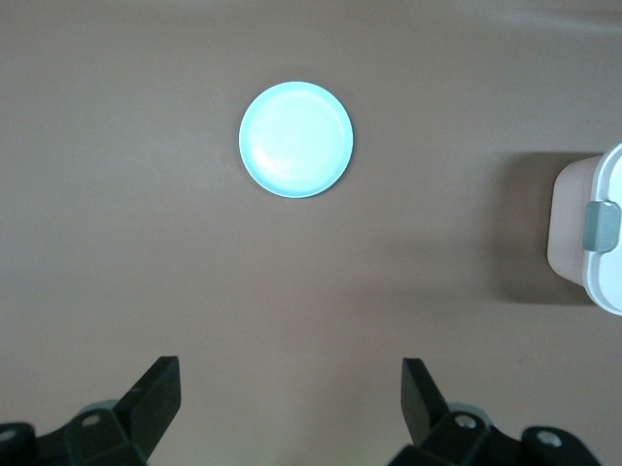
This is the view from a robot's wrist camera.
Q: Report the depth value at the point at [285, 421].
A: Roughly 68.9 centimetres
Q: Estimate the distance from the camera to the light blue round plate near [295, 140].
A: Roughly 62.2 centimetres
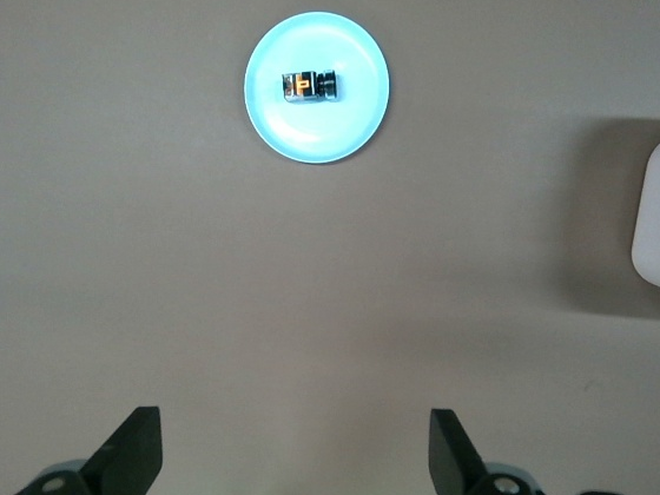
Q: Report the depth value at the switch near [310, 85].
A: Roughly 57.0 centimetres
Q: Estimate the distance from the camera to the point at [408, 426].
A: Roughly 65.6 centimetres
